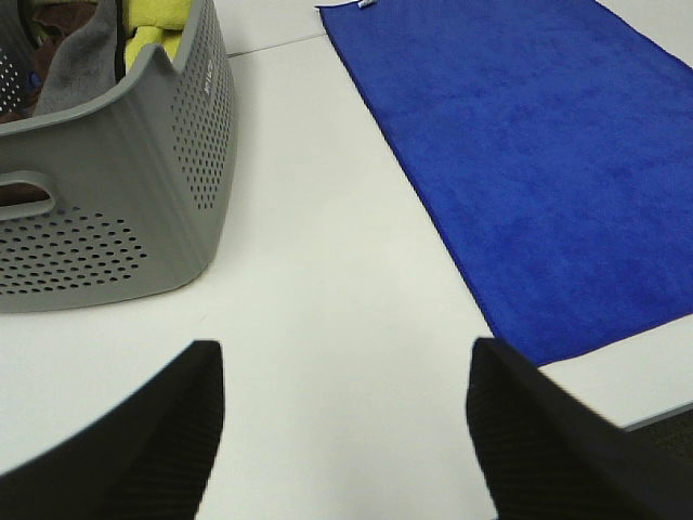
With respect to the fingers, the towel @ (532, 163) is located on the right.
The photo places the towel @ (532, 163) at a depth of 51 cm.
